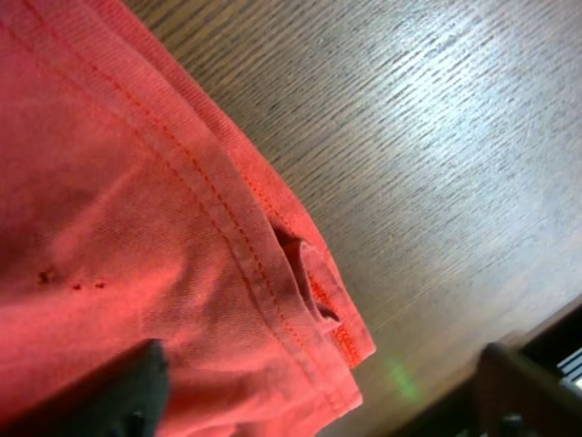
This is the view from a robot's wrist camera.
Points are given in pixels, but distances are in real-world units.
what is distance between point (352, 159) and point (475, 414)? Approx. 9.3 in.
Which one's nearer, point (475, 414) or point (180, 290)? Point (180, 290).
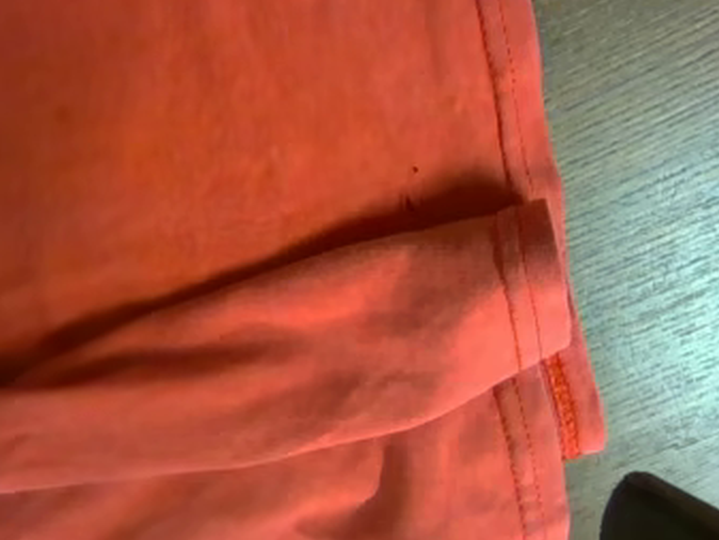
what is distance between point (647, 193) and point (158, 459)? Approx. 6.7 in.
